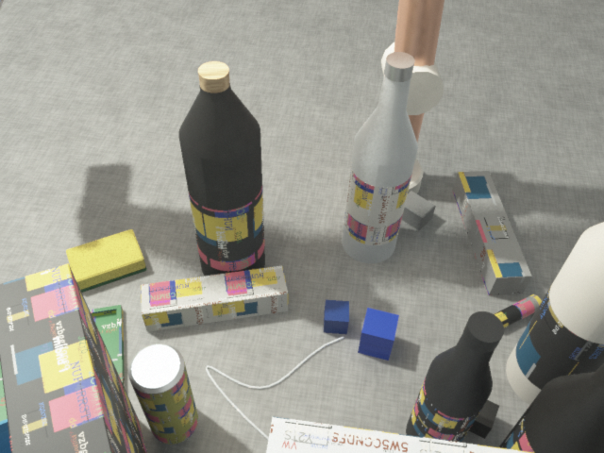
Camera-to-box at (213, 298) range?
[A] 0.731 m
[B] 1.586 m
[A]

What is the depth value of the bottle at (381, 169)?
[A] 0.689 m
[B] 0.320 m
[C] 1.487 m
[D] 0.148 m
[A]

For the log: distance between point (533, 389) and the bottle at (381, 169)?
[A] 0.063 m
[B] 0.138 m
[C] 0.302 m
[C]

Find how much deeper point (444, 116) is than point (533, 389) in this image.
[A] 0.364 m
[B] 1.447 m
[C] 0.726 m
[A]

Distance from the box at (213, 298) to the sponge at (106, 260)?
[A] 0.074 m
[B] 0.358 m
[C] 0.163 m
[C]

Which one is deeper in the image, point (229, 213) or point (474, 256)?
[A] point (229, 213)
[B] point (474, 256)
[B]

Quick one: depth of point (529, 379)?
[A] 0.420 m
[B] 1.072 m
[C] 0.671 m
[C]

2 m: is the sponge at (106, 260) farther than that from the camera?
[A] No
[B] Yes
[A]

